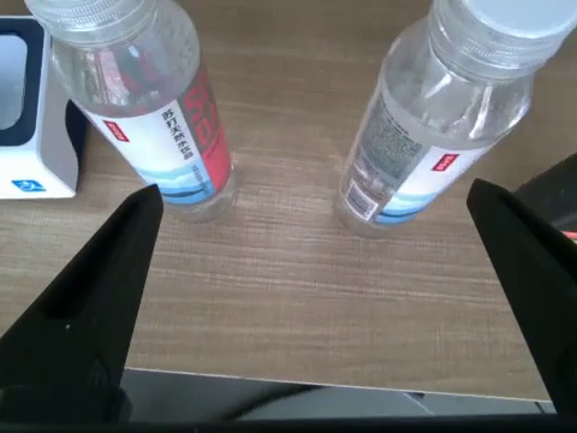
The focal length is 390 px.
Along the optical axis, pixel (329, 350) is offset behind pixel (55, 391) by 21.3cm.
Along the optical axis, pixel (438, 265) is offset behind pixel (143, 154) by 11.7cm.
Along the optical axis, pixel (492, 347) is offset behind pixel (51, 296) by 20.3cm.
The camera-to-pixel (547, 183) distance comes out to 25.1cm.
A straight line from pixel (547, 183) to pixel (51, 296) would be 27.8cm long.
